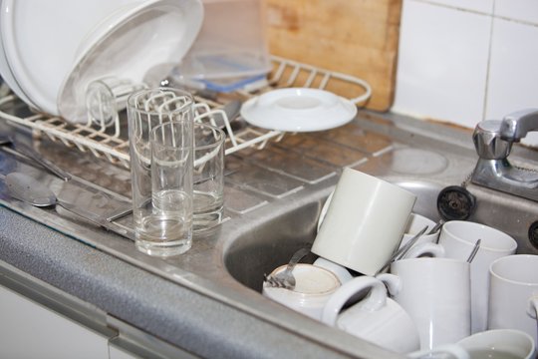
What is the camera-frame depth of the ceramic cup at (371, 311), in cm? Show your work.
Edges: (324, 306), (419, 345)
Real size across the view ≈ 9.9 cm
Size in pixels = sqrt((419 - 324)^2 + (345 - 306)^2) = 103 px
Focal length ≈ 1270 px
Depth = focal length * real size / size in pixels = 1270 * 9.9 / 103 = 122.1 cm
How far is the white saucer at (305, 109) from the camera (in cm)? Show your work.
Edges: (240, 109), (357, 109)
Real size across the view ≈ 14.2 cm
Size in pixels = 357 - 240 = 117 px
Depth = focal length * real size / size in pixels = 1270 * 14.2 / 117 = 154.1 cm
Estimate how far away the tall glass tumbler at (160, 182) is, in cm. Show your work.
Edges: (159, 87), (164, 257)
Real size across the view ≈ 17.4 cm
Size in pixels = sqrt((164 - 159)^2 + (257 - 87)^2) = 170 px
Depth = focal length * real size / size in pixels = 1270 * 17.4 / 170 = 130.0 cm
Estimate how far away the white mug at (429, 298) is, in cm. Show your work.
Edges: (377, 277), (470, 277)
Real size across the view ≈ 9.3 cm
Size in pixels = 470 - 377 = 93 px
Depth = focal length * real size / size in pixels = 1270 * 9.3 / 93 = 127.0 cm
